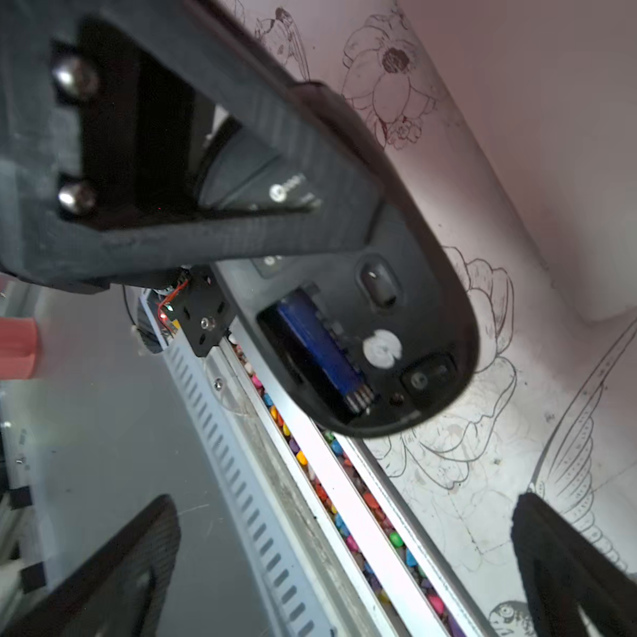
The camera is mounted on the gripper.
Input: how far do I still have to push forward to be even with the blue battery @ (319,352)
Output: 0.021 m
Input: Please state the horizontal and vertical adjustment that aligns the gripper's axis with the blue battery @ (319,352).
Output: Left by 0.008 m; up by 0.034 m
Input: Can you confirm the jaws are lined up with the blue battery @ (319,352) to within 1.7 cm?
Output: No
